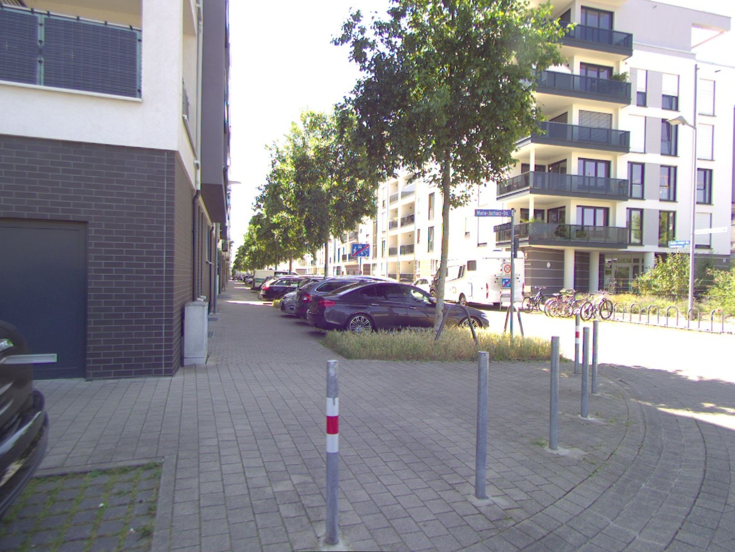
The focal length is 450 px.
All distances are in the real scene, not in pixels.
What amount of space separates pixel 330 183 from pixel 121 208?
16.2 m

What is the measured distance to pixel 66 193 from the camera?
5634 mm

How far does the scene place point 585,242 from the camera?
92.2 feet

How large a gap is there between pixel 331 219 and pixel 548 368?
17.8m

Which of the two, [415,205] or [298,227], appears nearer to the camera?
[298,227]

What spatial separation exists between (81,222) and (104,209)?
1.27 ft

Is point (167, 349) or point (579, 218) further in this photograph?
point (579, 218)

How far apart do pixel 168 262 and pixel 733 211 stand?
1608 inches

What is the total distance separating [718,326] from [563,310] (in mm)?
5273

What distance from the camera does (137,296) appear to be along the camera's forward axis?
5934 millimetres

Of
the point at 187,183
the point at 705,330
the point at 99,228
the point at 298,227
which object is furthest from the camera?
the point at 298,227

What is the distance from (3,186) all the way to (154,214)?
1.73 metres

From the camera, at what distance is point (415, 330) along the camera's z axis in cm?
961

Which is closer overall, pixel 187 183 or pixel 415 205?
pixel 187 183

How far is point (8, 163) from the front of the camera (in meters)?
5.35

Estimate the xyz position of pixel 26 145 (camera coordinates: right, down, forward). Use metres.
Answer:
(-4.27, -1.56, 5.47)

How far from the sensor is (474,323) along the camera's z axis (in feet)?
32.7

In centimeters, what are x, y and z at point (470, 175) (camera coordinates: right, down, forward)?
(235, -222, 1056)

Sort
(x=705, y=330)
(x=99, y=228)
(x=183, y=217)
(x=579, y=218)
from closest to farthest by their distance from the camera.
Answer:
(x=99, y=228)
(x=183, y=217)
(x=705, y=330)
(x=579, y=218)

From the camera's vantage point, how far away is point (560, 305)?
61.5 ft

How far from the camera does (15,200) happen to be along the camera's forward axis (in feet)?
17.7

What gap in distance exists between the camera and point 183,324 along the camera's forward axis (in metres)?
7.06

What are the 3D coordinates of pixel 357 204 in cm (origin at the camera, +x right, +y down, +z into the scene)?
(-48, -317, 2111)
